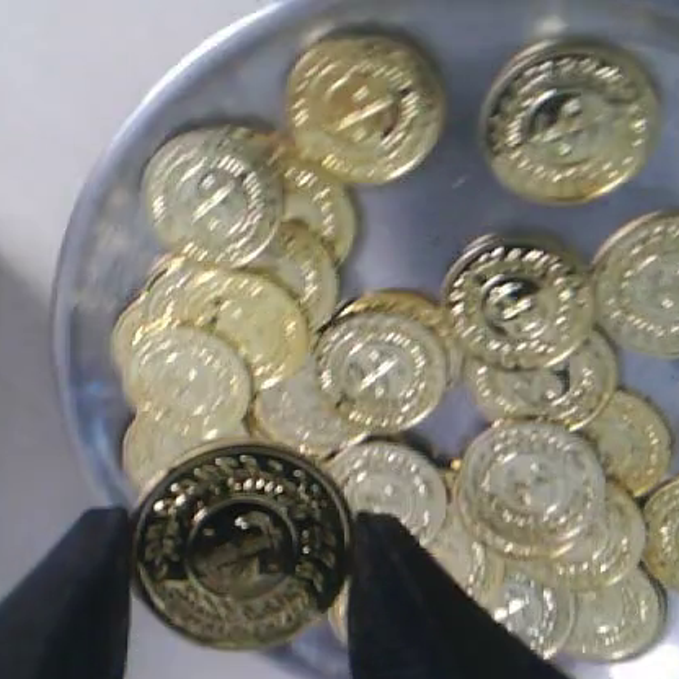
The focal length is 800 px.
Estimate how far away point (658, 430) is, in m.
0.197
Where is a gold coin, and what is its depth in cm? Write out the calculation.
Position in the image: (676, 278)
Endpoints: (677, 213), (677, 356)
Size in the image = 356 − 213 = 143 px
True size ≈ 3.4 cm
Distance from the camera = focal length × true size ÷ size in the image = 800 × 3.4 ÷ 143 = 19.0 cm
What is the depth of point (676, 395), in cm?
19.3
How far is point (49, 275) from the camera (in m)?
0.222
